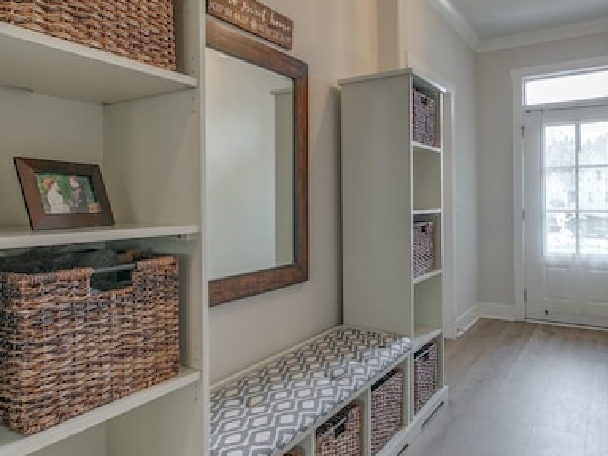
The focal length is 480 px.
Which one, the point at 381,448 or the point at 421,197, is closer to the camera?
the point at 381,448

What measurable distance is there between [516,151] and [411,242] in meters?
2.50

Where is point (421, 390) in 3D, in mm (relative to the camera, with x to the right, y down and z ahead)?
(619, 839, 2466)

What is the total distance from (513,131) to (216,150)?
11.0 ft

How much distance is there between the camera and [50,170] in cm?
115

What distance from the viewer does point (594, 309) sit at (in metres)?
3.92

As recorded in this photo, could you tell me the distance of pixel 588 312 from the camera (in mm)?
3949

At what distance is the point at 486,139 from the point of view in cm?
437

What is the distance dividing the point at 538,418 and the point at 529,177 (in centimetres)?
241

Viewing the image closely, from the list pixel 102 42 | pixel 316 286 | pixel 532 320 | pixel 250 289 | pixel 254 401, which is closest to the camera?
pixel 102 42

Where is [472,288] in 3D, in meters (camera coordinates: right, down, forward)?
(1.58, 0.56, 4.33)

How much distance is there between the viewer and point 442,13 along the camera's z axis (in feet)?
11.6

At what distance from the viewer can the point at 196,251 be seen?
1.18 m

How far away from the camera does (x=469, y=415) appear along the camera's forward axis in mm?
2525

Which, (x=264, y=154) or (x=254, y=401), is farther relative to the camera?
(x=264, y=154)

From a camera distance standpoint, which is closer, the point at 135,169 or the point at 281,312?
the point at 135,169

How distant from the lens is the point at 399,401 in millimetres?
2263

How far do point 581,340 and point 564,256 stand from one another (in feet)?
2.50

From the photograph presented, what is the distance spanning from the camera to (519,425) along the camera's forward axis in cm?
238

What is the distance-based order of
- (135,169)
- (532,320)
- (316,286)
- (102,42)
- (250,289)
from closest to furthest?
(102,42), (135,169), (250,289), (316,286), (532,320)

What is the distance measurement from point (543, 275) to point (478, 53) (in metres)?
2.20

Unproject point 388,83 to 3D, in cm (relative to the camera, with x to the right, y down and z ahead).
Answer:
(43, -72, 231)

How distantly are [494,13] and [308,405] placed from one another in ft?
11.4
